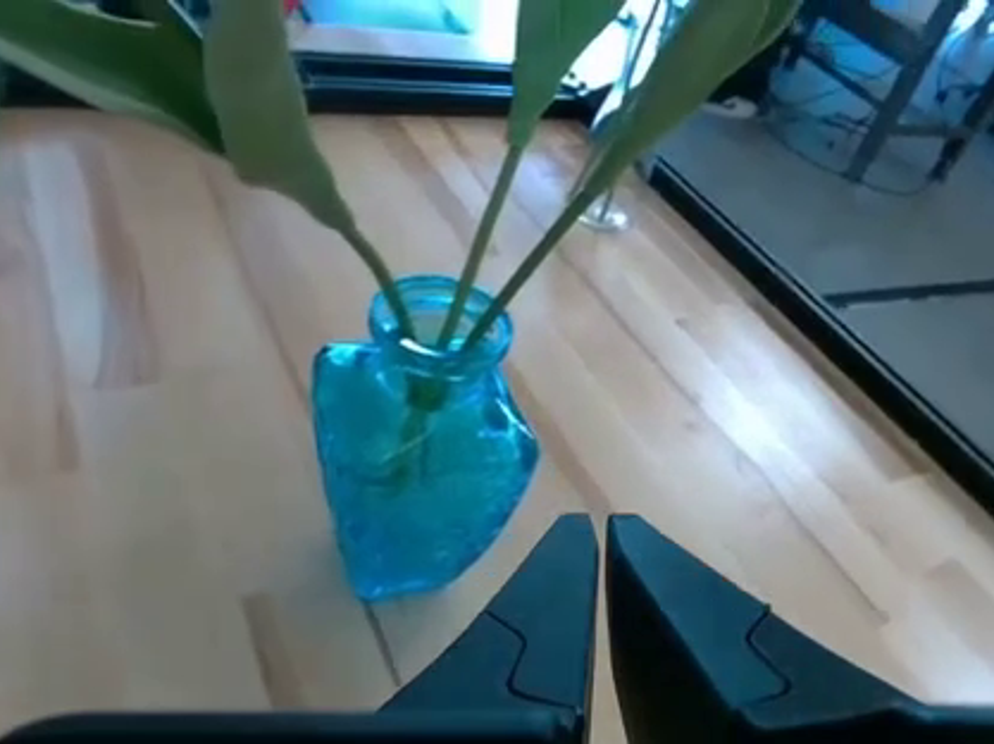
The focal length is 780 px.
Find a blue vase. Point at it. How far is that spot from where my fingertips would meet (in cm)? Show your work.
Where the fingertips would meet: pixel (616, 552), depth ~ 10.9 cm
Blue vase: pixel (427, 439), depth ~ 26.0 cm
Forward = object depth - fingertip depth = 26.0 - 10.9 = 15.1 cm
Right of the fingertips ~ -4.9 cm
Down from the fingertips ~ -1.2 cm
Distance = sqrt(forward**2 + right**2 + down**2) = sqrt(15.1**2 + (-4.9)**2 + (-1.2)**2) = 15.9 cm
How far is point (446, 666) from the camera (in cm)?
6.4
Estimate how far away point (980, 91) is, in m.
3.19
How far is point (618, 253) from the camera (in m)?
0.56
